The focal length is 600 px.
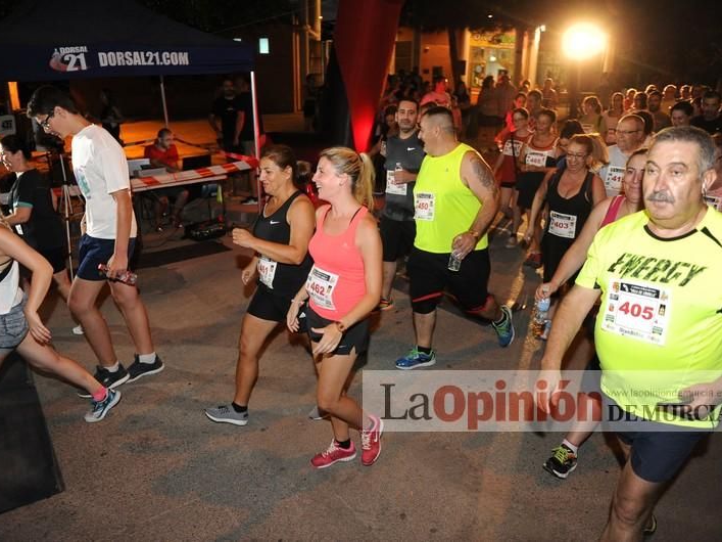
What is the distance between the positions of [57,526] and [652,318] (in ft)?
10.7

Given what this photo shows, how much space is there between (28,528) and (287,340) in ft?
8.78

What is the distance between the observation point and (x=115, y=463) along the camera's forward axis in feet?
12.7

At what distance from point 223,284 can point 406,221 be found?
2435mm

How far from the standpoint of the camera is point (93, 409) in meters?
4.38

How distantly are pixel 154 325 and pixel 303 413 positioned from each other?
2.25 m

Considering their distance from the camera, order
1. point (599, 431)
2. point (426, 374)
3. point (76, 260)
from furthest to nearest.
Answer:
point (76, 260), point (426, 374), point (599, 431)

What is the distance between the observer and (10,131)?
33.8ft

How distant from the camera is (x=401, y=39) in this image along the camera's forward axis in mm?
33321

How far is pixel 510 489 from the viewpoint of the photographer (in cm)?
369

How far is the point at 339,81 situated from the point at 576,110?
523 inches

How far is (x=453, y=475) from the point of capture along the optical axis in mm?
3810

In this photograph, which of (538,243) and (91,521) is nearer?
(91,521)

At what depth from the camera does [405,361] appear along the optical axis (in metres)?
5.11

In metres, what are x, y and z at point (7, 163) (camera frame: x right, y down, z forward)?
(-3.00, -0.91, 5.03)

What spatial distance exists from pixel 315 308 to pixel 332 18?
22.0m

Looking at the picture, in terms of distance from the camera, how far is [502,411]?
4.53 meters

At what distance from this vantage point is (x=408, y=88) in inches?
652

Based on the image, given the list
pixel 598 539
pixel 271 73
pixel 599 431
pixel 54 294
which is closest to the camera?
pixel 598 539

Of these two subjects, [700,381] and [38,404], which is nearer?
[700,381]

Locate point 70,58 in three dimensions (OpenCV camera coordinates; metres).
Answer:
(-3.53, -2.58, 7.24)

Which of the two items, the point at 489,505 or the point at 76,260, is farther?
the point at 76,260

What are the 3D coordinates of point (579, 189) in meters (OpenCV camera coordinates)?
(1.84, -0.68, 5.12)
